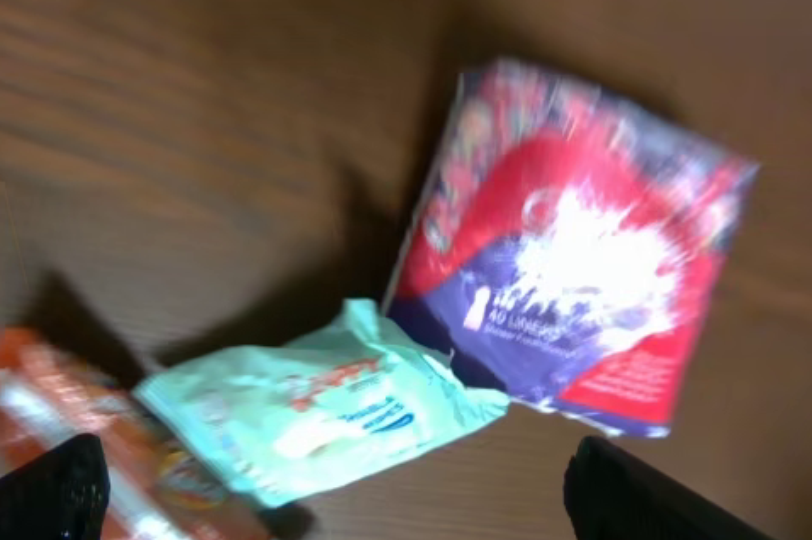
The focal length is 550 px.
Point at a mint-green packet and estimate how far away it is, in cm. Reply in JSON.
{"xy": [310, 413], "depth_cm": 20.6}
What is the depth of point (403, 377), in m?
0.188
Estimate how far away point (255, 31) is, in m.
0.228
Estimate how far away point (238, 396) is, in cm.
21.8
